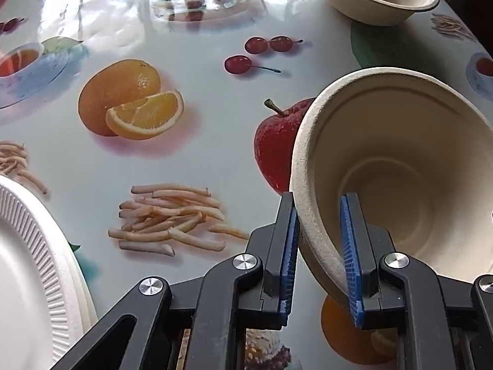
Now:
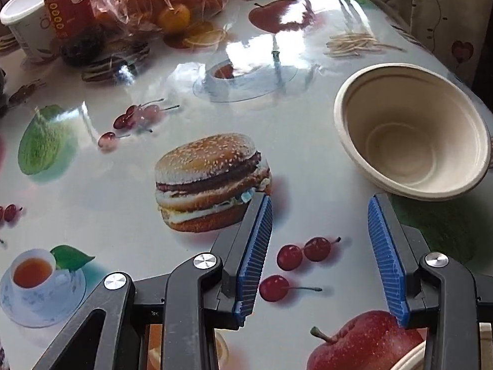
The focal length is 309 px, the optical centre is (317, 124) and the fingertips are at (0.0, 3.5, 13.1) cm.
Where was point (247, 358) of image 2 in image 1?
[197, 116]
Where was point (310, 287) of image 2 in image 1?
[271, 69]
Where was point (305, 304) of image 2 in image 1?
[263, 80]
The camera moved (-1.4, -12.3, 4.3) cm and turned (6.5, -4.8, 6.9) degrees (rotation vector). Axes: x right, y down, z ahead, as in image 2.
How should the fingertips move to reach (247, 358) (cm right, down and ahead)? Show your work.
Same point in image 1: (197, 116)
Lens distortion: too large to triangulate
Estimated depth ≈ 15.1 cm
Right of the camera ≈ -4.5 cm
Down from the camera ≈ 14.9 cm
From the fingertips = (right, down, depth) - fingertips = (-4.5, 14.9, 15.1) - (0.0, 3.5, 13.1) = (-4.5, 11.4, 2.0) cm
Would the fingertips close on that exact spot? no
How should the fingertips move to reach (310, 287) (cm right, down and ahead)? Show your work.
Same point in image 1: (271, 69)
Lens distortion: too large to triangulate
Estimated depth ≈ 18.8 cm
Right of the camera ≈ -0.5 cm
Down from the camera ≈ 11.1 cm
From the fingertips = (right, down, depth) - fingertips = (-0.5, 11.1, 18.8) - (0.0, 3.5, 13.1) = (-0.5, 7.6, 5.7) cm
Would the fingertips close on that exact spot? no
